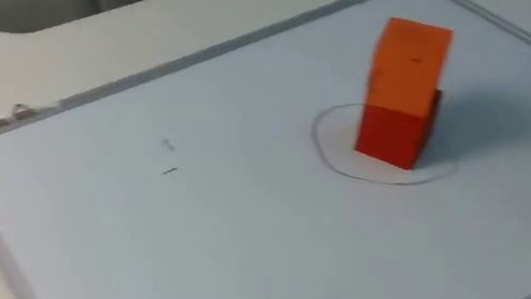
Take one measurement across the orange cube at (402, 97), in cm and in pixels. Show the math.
Real size ~ 11.1 cm
Edges: (389, 162), (418, 22)
Apparent size = sqrt((418 - 389)**2 + (162 - 22)**2) = 143 px
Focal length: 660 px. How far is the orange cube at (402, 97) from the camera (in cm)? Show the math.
Depth = focal length * real size / apparent size = 660 * 11.1 / 143 = 51.2 cm
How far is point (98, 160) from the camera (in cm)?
57.5
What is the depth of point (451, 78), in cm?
65.0
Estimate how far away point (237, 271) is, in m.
0.49
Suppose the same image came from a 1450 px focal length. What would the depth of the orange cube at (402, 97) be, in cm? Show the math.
Depth = focal length * real size / apparent size = 1450 * 11.1 / 143 = 112.6 cm
